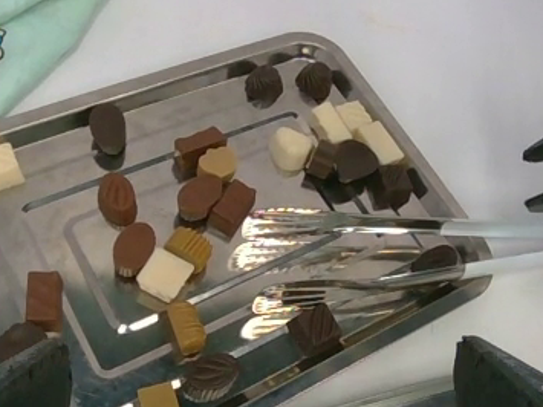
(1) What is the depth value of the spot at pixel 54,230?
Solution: 16.8 inches
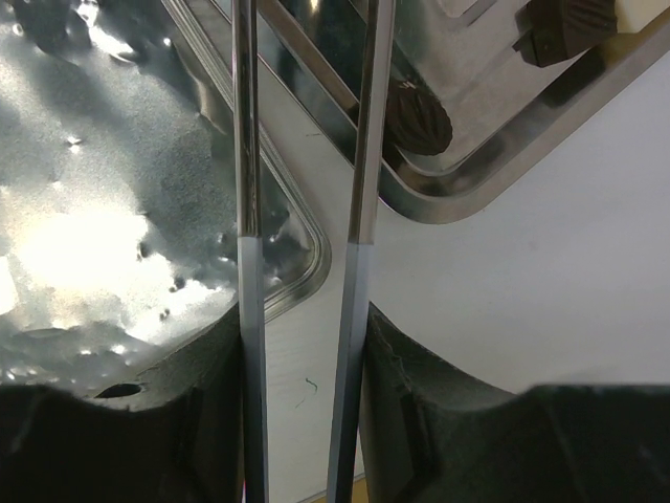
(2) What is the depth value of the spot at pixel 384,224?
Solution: 8.1 inches
